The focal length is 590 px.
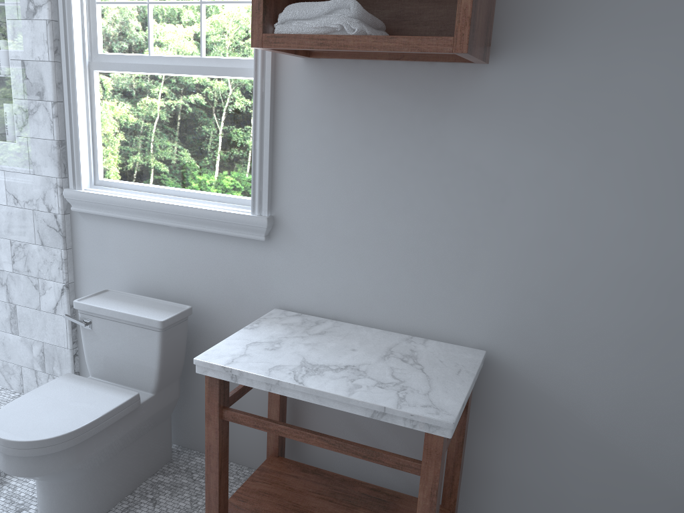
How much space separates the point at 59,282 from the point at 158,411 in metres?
3.08

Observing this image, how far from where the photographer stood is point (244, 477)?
2513 millimetres

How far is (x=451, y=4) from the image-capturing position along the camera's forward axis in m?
1.85

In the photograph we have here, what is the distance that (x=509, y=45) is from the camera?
182cm

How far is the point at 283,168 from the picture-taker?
7.25 feet

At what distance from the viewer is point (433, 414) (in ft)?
5.27

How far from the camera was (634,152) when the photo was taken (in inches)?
69.2

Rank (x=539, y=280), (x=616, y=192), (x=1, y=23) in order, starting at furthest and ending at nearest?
1. (x=1, y=23)
2. (x=539, y=280)
3. (x=616, y=192)

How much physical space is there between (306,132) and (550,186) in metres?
0.86

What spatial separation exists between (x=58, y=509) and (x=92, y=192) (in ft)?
4.13

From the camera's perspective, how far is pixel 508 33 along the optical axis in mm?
1819

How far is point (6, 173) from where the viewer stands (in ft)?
15.9

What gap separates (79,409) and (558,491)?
1709mm

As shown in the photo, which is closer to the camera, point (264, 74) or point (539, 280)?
point (539, 280)

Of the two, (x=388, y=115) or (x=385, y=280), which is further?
(x=385, y=280)

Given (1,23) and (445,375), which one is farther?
(1,23)

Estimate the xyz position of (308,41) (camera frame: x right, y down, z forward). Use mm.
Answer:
(-96, -616, 1694)

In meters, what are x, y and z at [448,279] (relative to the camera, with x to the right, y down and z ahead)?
(0.37, 0.08, 2.06)

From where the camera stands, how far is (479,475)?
7.14 feet

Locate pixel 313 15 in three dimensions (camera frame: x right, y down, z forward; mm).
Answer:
(-81, -690, 1696)

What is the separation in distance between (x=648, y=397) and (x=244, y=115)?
1307 cm

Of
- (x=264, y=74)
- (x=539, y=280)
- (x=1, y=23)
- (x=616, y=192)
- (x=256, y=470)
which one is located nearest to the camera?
(x=616, y=192)

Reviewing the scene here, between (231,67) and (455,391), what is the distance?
4.79ft
